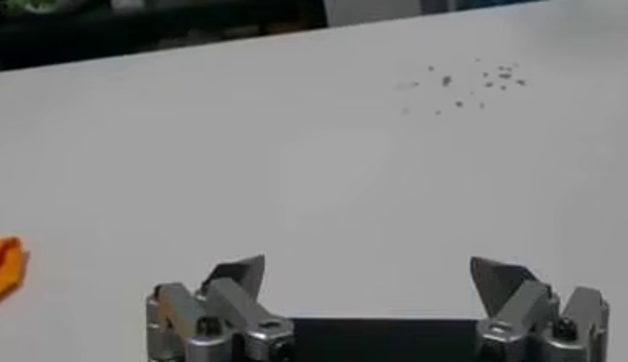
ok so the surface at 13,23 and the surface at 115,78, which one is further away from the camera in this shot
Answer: The surface at 13,23
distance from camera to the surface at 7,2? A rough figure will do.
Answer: 197 cm
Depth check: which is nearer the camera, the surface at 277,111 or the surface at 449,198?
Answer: The surface at 449,198
